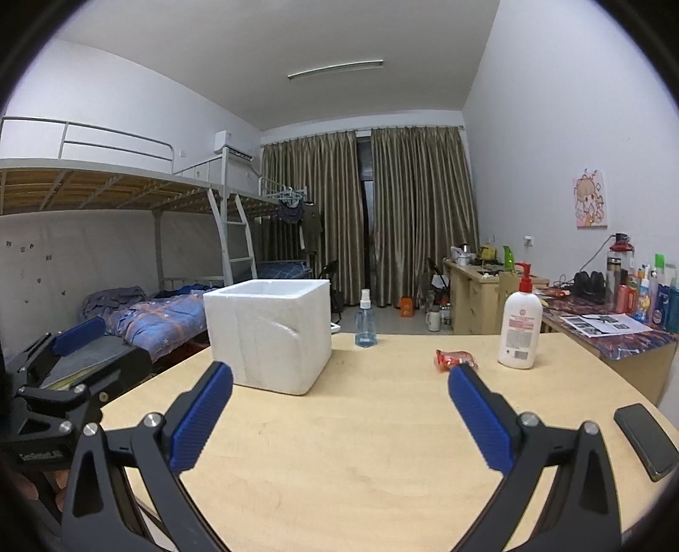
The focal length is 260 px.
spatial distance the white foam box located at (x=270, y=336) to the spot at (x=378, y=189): 3574mm.
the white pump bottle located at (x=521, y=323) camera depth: 381mm.
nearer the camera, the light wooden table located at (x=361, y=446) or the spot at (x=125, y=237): The light wooden table located at (x=361, y=446).
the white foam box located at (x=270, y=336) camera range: 370mm.
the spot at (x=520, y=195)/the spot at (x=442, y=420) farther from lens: The spot at (x=520, y=195).
